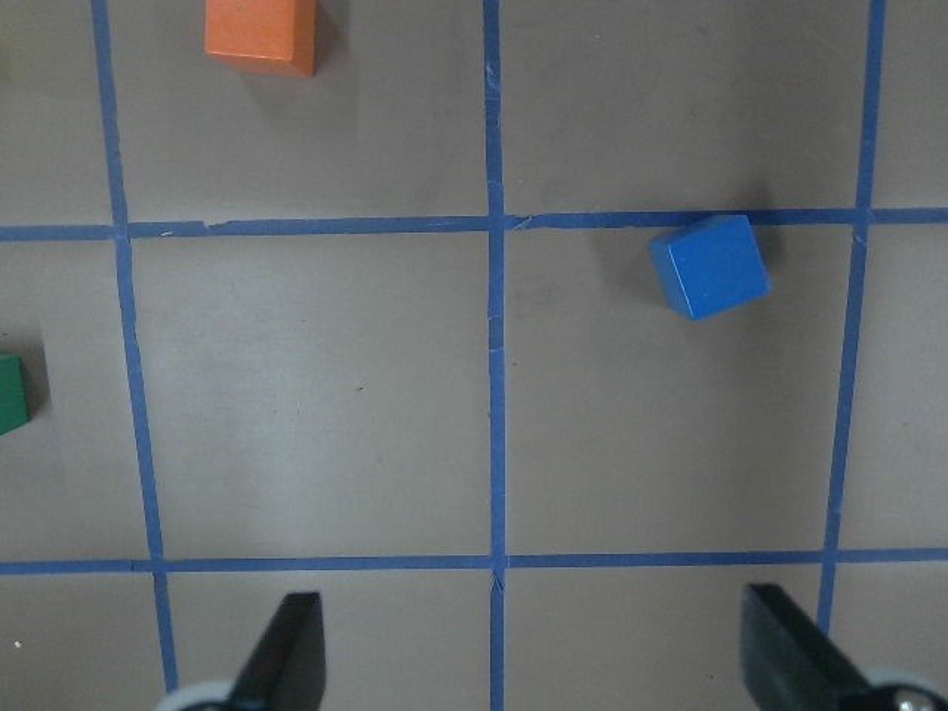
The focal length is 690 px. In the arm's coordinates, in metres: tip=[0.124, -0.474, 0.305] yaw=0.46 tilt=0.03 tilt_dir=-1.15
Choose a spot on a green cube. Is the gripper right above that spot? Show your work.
Green cube: pixel (15, 415)
Where the gripper would land: (499, 384)
Offset right in the image ≈ -0.322 m
Offset up in the image ≈ -0.010 m
Image right, in the arm's axes = (cos(yaw), sin(yaw)) = (cos(0.46), sin(0.46)) = (0.896, 0.444)
Image up, in the arm's axes = (-sin(yaw), cos(yaw)) = (-0.444, 0.896)
Move = offset right × image right + offset up × image up = -0.322 × (0.896, 0.444) + (-0.010) × (-0.444, 0.896) = (-0.284, -0.152) m
Goal = tip + move = (0.124, -0.474) + (-0.284, -0.152) = (-0.160, -0.626) m
Distance to move = √((-0.284)² + (-0.152)²) = 0.322 m
Lined up (within 0.02 m)? 0.322 ≥ 0.02, so no
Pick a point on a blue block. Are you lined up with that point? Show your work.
Blue block: pixel (708, 262)
Where the gripper would land: (499, 384)
Offset right in the image ≈ 0.121 m
Offset up in the image ≈ 0.078 m
Image right, in the arm's axes = (cos(yaw), sin(yaw)) = (cos(0.46), sin(0.46)) = (0.896, 0.444)
Image up, in the arm's axes = (-sin(yaw), cos(yaw)) = (-0.444, 0.896)
Move = offset right × image right + offset up × image up = 0.121 × (0.896, 0.444) + 0.078 × (-0.444, 0.896) = (0.074, 0.124) m
Goal = tip + move = (0.124, -0.474) + (0.074, 0.124) = (0.198, -0.350) m
Distance to move = √(0.074² + 0.124²) = 0.144 m
Lined up (within 0.02 m)? 0.144 ≥ 0.02, so no
